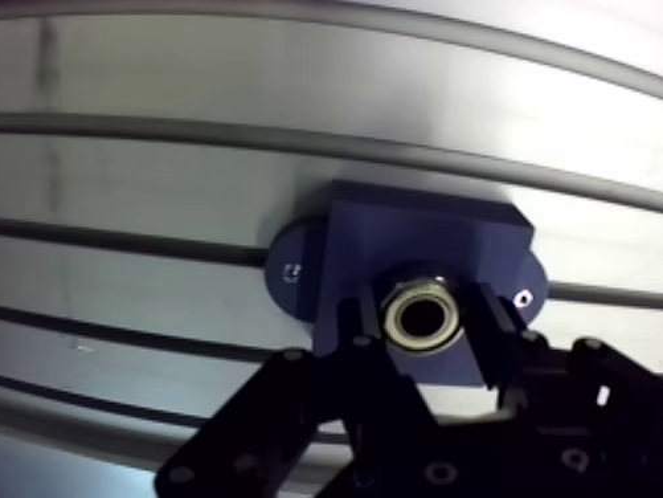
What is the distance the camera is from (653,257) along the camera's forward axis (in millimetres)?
207

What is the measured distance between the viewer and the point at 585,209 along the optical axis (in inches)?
7.78

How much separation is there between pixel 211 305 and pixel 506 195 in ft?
0.438

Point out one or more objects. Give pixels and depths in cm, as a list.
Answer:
- bearing (416, 317): 18.2 cm
- blue housing (425, 252): 18.0 cm

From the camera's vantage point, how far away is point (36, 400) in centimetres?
24.9

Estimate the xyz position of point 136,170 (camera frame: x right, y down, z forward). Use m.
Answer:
(-0.078, -0.032, 0.192)

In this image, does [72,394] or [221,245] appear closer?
[221,245]

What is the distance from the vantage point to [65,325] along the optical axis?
0.229 metres

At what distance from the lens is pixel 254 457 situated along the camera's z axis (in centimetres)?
9.7

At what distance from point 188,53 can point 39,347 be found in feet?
0.557

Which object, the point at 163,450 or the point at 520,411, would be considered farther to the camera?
the point at 163,450

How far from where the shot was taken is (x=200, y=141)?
7.52 inches

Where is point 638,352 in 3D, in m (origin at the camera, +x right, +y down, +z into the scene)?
(0.163, 0.055, 0.230)

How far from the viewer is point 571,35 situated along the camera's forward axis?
16.6 centimetres

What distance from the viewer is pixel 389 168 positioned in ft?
0.631

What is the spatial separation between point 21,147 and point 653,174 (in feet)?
0.901

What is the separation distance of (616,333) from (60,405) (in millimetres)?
302

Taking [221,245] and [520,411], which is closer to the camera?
[520,411]
